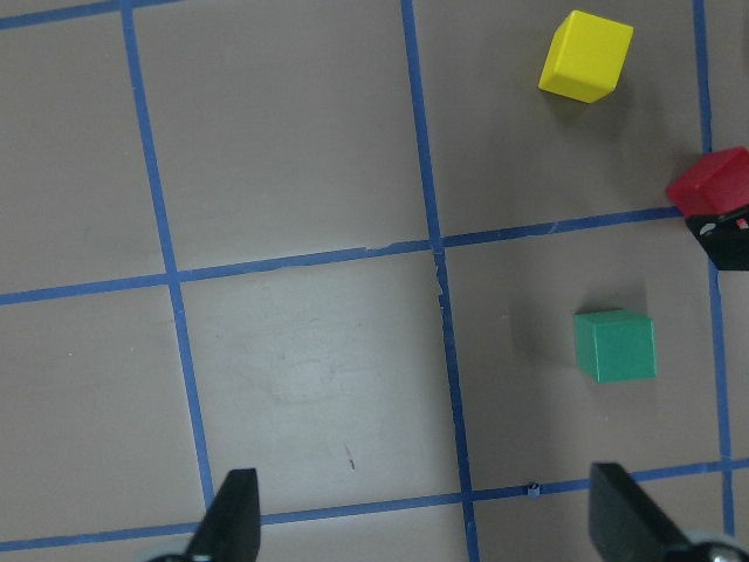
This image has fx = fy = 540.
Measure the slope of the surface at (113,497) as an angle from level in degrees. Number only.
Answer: 0
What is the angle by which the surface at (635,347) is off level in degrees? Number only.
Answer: 2
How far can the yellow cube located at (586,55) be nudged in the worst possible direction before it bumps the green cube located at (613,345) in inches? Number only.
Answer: 7.0
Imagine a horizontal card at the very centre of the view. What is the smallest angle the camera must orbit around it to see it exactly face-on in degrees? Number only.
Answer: 7
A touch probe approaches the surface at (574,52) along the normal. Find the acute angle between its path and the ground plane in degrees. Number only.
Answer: 84
